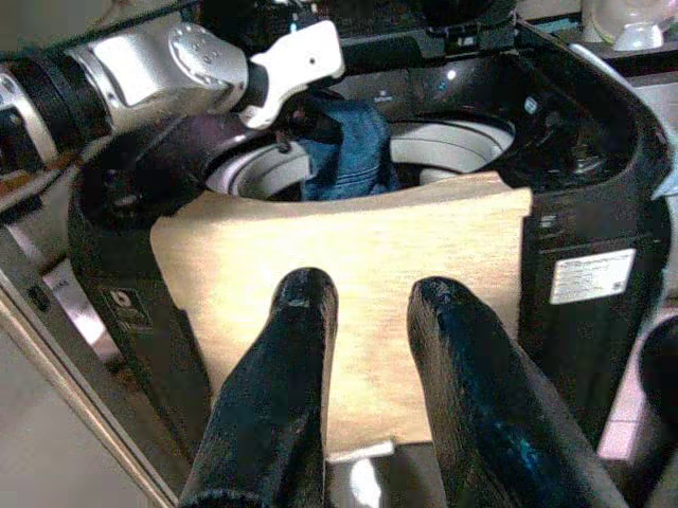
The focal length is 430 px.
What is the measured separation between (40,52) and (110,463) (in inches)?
19.62

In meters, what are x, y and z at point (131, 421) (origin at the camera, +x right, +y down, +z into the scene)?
(-0.270, 0.229, 0.561)

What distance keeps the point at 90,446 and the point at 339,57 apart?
52.9cm

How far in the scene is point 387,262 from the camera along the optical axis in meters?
0.373

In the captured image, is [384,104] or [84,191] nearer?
[84,191]

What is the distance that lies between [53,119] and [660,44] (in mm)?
1098

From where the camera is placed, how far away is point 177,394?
501mm

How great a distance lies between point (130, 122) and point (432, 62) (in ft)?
1.605

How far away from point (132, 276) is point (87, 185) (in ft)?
0.359

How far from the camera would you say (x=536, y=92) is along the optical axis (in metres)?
0.518

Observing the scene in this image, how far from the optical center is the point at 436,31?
0.622 meters

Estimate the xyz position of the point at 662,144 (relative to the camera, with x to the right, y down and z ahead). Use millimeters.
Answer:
(279, -89, 367)

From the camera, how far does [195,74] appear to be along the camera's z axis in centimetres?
30.8

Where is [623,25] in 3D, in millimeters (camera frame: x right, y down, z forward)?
(614, -477, 919)

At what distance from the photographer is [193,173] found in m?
0.569

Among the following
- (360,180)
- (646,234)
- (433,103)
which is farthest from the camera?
(433,103)

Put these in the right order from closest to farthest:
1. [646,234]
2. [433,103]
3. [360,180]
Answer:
[646,234] → [360,180] → [433,103]

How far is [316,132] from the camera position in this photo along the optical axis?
18.39 inches

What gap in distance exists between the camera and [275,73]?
0.360 metres

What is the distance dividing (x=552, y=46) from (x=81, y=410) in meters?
0.731

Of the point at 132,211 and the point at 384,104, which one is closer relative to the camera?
the point at 132,211

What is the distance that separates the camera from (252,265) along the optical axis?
1.289 feet

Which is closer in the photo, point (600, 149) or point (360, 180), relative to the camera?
point (600, 149)
